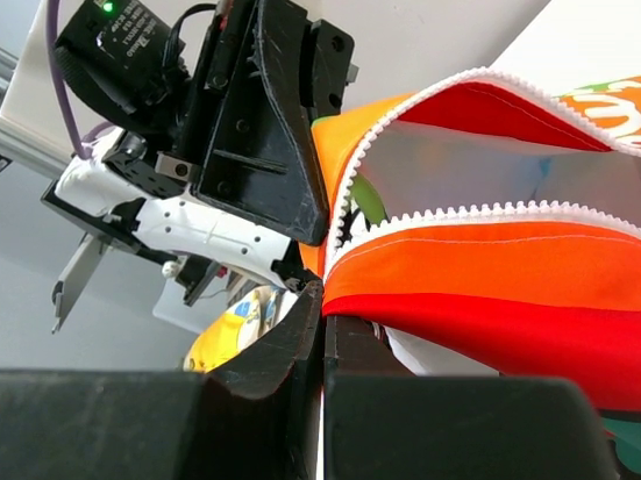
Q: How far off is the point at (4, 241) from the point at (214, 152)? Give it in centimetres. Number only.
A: 280.6
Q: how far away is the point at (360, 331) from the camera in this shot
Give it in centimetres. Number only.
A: 10.0
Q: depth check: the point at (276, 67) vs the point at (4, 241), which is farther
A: point at (4, 241)
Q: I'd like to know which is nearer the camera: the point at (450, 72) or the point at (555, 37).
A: point at (555, 37)
